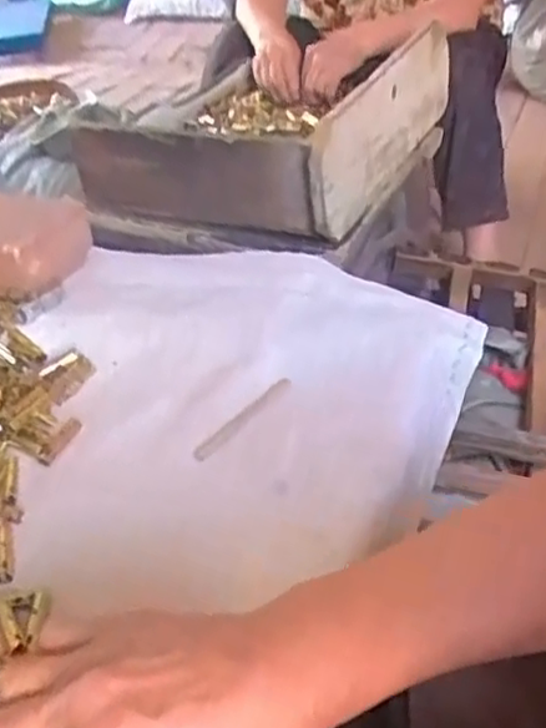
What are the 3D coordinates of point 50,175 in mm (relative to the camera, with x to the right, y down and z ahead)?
(-415, -352, 1514)

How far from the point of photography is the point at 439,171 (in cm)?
136.2

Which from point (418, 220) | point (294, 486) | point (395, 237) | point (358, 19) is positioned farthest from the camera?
point (418, 220)

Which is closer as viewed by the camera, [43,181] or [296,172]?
[296,172]

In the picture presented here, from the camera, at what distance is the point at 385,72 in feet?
3.311

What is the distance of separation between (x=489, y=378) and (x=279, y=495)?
572 mm

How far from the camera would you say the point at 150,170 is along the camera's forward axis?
1.002m

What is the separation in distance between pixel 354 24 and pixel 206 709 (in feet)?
4.745

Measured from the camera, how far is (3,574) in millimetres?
447

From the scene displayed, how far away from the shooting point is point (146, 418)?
54.5 cm

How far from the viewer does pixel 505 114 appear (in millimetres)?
2113

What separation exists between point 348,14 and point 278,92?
0.321m

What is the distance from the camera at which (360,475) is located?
461 mm

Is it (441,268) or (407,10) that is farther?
(407,10)

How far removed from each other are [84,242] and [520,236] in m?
1.027

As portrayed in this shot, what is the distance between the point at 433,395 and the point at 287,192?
1.536 feet

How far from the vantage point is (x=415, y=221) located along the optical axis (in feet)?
5.647

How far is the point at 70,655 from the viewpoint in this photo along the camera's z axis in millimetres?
314

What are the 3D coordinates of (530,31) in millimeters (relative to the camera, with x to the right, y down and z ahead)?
(756, -974, 2327)

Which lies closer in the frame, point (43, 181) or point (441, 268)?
point (441, 268)

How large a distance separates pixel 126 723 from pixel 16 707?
57mm

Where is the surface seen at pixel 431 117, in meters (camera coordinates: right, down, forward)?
(0.257, -0.397, 1.283)

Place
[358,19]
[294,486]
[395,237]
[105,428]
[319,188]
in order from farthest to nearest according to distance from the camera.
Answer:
[358,19], [395,237], [319,188], [105,428], [294,486]
